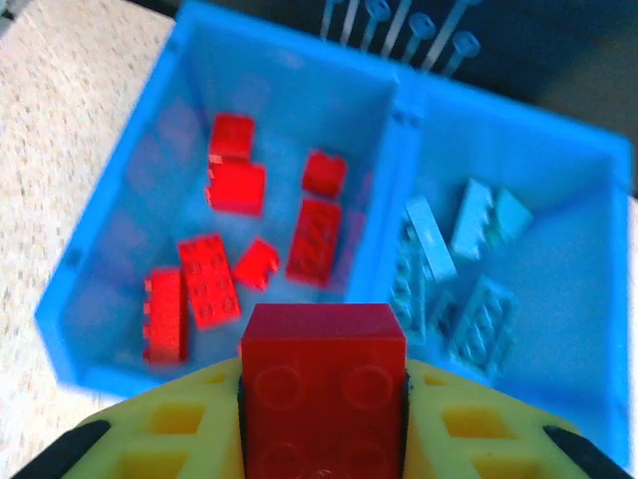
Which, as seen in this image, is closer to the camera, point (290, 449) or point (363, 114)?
point (290, 449)

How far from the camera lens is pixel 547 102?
0.32m

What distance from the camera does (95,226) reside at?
19.6 centimetres

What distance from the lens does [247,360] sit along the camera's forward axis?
71 mm

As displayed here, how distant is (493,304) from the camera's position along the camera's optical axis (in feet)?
0.92

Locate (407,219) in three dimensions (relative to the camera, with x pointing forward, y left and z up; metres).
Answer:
(0.304, -0.069, 0.016)

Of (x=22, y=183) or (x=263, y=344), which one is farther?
(x=22, y=183)

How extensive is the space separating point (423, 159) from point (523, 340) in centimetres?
15.7

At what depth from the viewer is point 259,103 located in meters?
0.30

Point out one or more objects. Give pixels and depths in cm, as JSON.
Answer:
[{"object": "red brick", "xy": [321, 369], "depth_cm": 7.2}]

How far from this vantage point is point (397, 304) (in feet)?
0.86

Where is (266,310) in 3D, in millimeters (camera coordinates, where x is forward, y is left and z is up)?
(82, 11, -15)

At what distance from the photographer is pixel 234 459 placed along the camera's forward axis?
2.50 inches

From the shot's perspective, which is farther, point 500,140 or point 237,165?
point 237,165

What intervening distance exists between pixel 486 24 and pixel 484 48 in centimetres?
2.1

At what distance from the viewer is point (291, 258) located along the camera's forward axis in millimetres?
294

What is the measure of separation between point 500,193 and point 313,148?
0.16 metres
